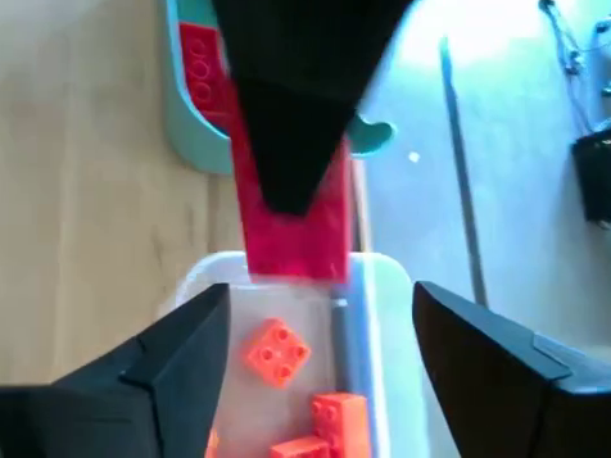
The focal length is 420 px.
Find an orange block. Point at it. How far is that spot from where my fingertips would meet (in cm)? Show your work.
Where the fingertips would meet: pixel (326, 299), depth ≈ 10.9 cm
Orange block: pixel (339, 408), depth ≈ 26.8 cm
Forward = object depth − fingertip depth = 26.8 − 10.9 = 15.9 cm
Right of the fingertips ≈ 2.4 cm
Down from the fingertips ≈ 9.8 cm
Total distance = √(forward² + right² + down²) = √(15.9² + 2.4² + 9.8²) = 18.8 cm
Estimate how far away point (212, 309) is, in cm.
8.8
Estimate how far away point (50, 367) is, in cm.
22.6
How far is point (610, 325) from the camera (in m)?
2.21
